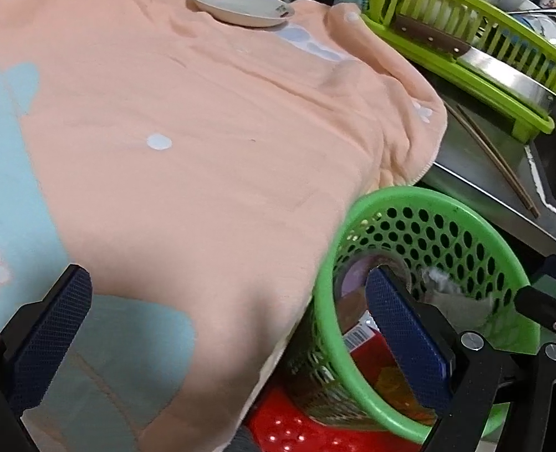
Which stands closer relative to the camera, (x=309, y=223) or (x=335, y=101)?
(x=309, y=223)

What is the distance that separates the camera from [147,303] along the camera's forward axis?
182 millimetres

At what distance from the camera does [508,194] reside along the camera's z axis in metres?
0.363

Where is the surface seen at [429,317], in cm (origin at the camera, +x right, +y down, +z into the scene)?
(4.3, 2.7, 8.8)

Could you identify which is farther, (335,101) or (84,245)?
(335,101)

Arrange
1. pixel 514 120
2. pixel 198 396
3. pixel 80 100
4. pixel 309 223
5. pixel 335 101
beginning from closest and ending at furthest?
pixel 198 396, pixel 309 223, pixel 80 100, pixel 335 101, pixel 514 120

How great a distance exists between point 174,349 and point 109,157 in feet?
0.515

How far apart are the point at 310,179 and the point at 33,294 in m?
0.218

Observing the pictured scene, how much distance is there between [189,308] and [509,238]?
0.402 meters

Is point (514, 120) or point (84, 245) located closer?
point (84, 245)

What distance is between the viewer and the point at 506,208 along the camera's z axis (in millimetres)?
348

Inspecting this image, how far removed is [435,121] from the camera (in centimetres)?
40.5

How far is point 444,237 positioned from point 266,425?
1.080 ft

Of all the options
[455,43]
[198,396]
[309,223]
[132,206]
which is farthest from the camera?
[455,43]

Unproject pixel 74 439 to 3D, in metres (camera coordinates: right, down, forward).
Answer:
(-0.093, 0.112, 0.124)

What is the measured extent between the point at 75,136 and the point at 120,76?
0.346ft

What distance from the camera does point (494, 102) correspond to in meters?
0.451

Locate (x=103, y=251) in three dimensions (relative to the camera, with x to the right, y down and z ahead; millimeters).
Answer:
(-106, 19, 192)

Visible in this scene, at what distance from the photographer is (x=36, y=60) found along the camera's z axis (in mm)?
293

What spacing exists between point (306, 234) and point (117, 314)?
13.5cm

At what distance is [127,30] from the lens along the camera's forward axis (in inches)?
14.45

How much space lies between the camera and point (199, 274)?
0.665ft

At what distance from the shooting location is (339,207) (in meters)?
0.269
